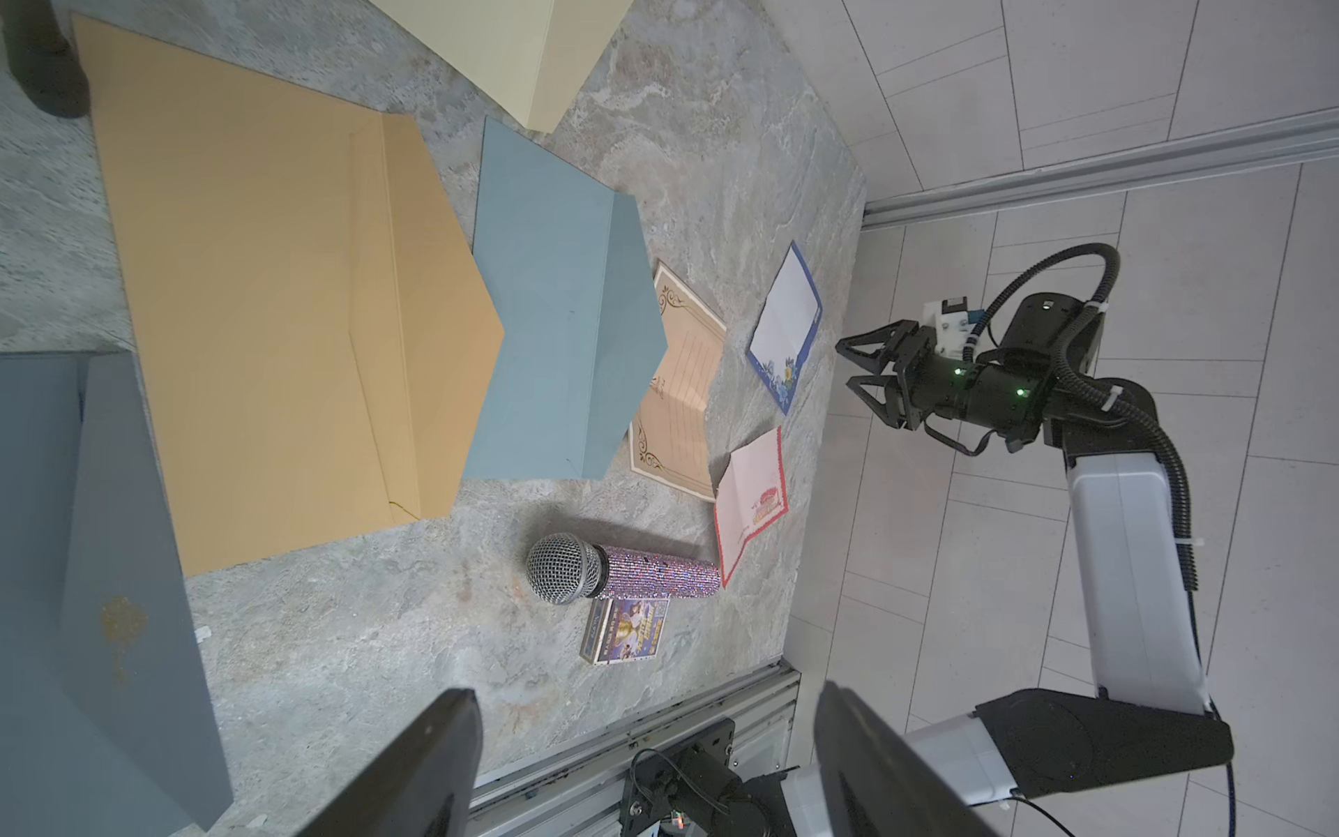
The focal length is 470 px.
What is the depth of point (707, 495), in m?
0.457
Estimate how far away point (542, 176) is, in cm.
32.6
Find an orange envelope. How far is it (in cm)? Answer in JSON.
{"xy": [318, 329], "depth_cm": 24.6}
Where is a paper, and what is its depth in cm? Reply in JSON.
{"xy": [667, 434], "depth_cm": 43.6}
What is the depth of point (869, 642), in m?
0.716
